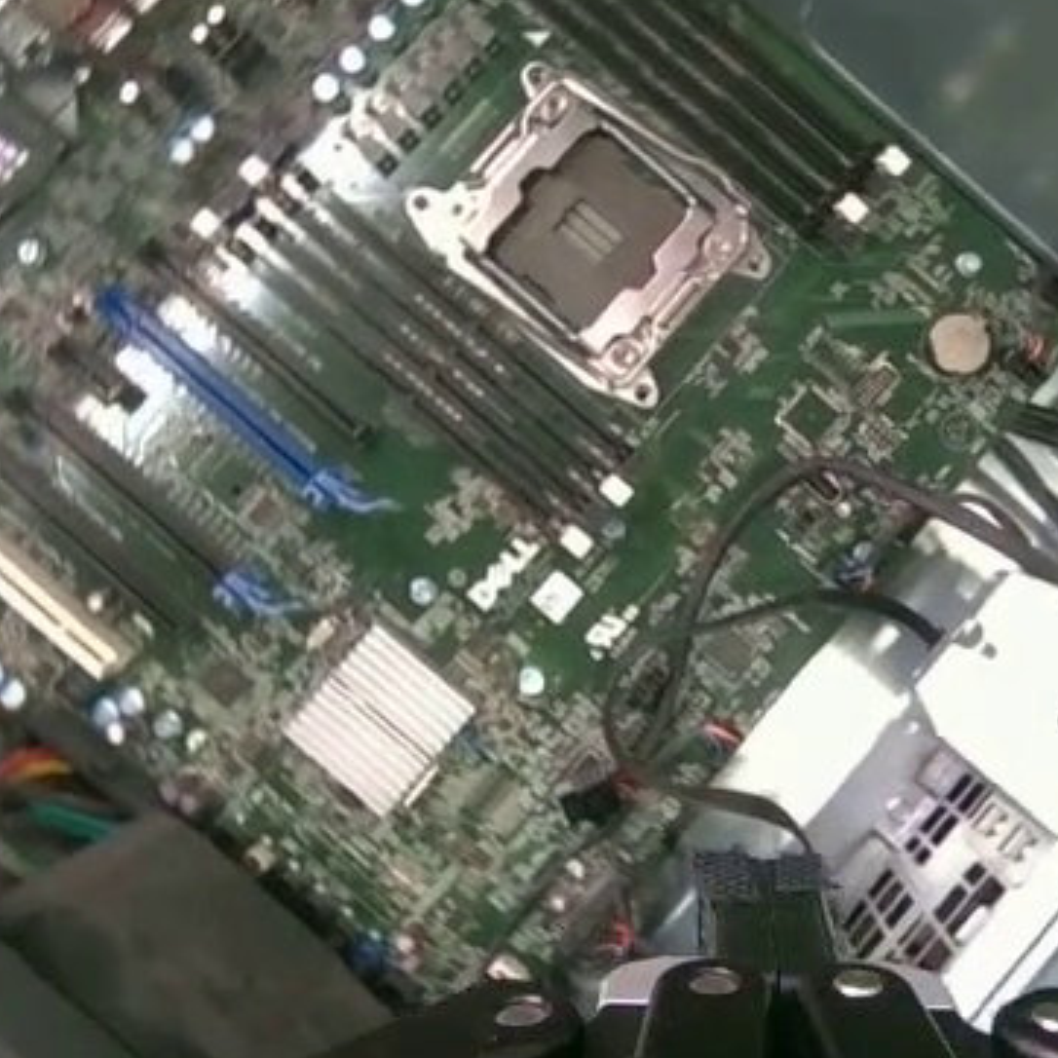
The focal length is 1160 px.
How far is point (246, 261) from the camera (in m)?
0.364
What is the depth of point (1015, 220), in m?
0.373
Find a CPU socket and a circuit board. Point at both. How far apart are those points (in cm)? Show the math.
CPU socket: at (591, 223), depth: about 37.2 cm
Circuit board: at (396, 483), depth: about 36.5 cm
Offset across the image: about 10.4 cm
Depth offset = 37.2 - 36.5 = 0.7 cm
Total distance = sqrt(offset across the image^2 + depth offset^2) = sqrt(10.4^2 + 0.7^2) = 10.4 cm
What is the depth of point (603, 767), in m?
0.343
